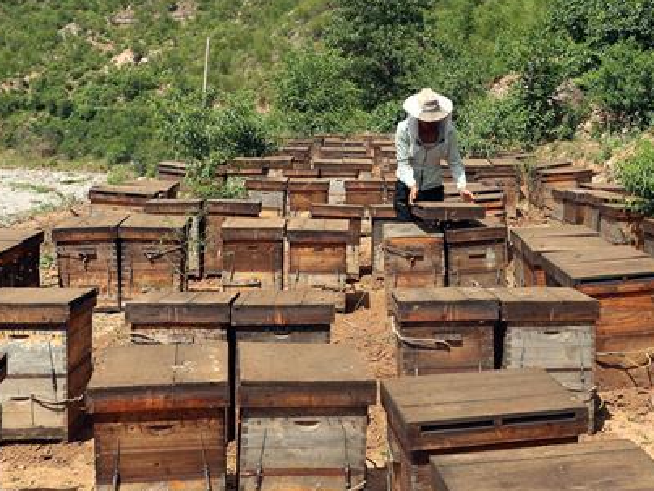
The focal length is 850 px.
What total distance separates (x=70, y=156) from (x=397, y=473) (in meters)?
44.1

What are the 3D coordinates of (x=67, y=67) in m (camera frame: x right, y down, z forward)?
(-18.02, -12.64, 61.97)

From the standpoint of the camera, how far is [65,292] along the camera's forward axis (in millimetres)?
6594

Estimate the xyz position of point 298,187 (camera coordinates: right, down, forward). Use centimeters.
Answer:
(-42, -93, 1354)

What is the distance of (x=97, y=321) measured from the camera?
1000 cm

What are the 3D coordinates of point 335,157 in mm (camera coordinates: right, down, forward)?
(207, -1818, 17663)

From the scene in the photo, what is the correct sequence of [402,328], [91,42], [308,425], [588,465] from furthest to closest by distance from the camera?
[91,42] > [402,328] > [308,425] > [588,465]

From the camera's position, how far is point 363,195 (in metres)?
13.1

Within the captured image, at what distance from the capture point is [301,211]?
13481mm

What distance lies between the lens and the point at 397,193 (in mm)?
9660

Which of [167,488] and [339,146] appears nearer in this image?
[167,488]

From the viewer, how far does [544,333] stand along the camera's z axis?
602cm

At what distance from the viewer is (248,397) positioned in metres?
4.59

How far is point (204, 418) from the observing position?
473cm

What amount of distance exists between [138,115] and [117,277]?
3929cm

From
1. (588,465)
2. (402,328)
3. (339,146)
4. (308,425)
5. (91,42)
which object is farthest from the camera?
(91,42)

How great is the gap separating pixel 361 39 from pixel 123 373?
1139 inches

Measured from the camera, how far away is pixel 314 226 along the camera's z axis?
10.5 m

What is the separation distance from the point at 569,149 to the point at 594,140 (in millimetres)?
677

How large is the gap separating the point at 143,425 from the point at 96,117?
49062mm

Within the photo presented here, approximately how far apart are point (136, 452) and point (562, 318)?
2962 mm

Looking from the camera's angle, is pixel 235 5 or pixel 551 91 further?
pixel 235 5

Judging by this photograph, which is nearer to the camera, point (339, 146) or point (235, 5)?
point (339, 146)
